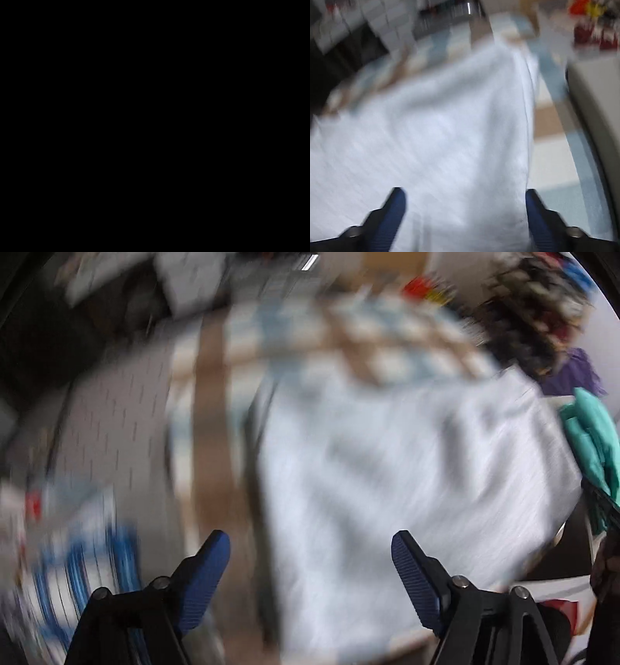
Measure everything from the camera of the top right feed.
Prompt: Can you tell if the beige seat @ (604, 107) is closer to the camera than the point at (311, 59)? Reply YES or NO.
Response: YES

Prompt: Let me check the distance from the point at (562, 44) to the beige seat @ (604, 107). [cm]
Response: About 108.1 cm

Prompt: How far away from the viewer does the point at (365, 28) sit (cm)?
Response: About 163.5 cm

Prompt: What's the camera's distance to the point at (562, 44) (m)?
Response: About 1.045 m

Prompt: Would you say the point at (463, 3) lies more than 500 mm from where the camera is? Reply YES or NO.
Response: YES

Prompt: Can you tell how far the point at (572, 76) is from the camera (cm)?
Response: About 24.2 cm

